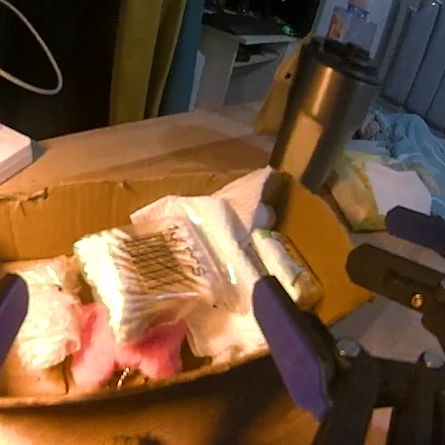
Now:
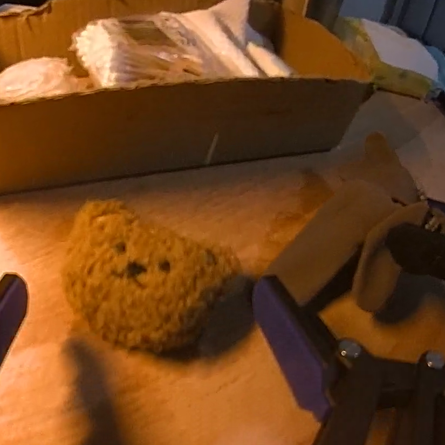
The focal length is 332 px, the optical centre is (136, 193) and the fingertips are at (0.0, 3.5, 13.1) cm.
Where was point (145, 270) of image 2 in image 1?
out of view
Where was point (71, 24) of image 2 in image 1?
[69, 213]
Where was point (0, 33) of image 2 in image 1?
out of view
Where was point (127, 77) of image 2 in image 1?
[137, 326]
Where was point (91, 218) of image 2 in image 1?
out of view
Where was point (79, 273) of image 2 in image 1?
out of view
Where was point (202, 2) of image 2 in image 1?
[211, 184]
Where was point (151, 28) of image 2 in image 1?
[160, 248]
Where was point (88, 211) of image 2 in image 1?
out of view
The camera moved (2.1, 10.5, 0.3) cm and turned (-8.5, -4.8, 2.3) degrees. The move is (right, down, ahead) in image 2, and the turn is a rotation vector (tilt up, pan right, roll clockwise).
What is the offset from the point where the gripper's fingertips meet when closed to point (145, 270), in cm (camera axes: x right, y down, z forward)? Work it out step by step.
Same point in image 1: out of view, so can't triangulate
Estimated depth ≈ 12.0 cm
Right of the camera = (x - centre x) * depth / focal length = (145 - 136) * 12.0 / 332 = 0.3 cm
Down from the camera = (y - centre y) * depth / focal length = (270 - 193) * 12.0 / 332 = 2.8 cm
Offset = (right, down, depth) - fingertips = (0.3, 2.8, 12.0) - (0.0, 3.5, 13.1) = (0.3, -0.7, -1.1) cm
Would the fingertips close on that exact spot? yes
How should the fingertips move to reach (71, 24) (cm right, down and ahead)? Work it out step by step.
Same point in image 1: (69, 213)
Lens distortion: too large to triangulate
Estimated depth ≈ 21.8 cm
Right of the camera ≈ -4.8 cm
Down from the camera ≈ -12.5 cm
Offset = (right, down, depth) - fingertips = (-4.8, -12.5, 21.8) - (0.0, 3.5, 13.1) = (-4.8, -16.0, 8.7) cm
Would the fingertips close on that exact spot? no
